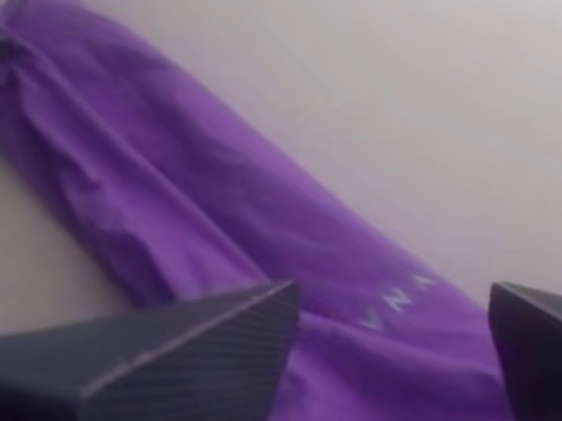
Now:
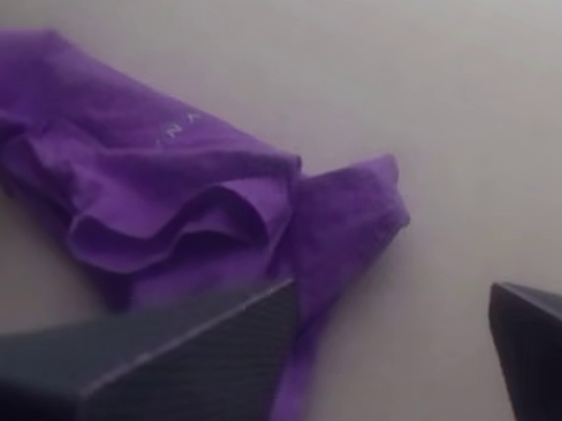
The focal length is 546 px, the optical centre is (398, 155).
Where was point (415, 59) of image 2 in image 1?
[553, 144]
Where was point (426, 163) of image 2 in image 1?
[557, 276]
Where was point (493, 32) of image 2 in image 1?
out of view
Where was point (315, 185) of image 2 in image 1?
[439, 300]
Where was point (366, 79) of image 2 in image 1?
[495, 161]
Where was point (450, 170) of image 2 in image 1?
out of view
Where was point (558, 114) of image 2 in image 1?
out of view
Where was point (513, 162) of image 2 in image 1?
out of view
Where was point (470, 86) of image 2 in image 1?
out of view
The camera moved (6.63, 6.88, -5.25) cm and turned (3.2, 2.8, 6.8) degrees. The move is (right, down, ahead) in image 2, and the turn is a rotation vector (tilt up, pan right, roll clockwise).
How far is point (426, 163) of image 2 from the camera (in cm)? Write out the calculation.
In image 1: (557, 276)
Lens distortion: too large to triangulate
Depth ≈ 34.5 cm
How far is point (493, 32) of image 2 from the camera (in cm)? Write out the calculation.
In image 1: out of view, so can't triangulate
Depth ≈ 37.9 cm
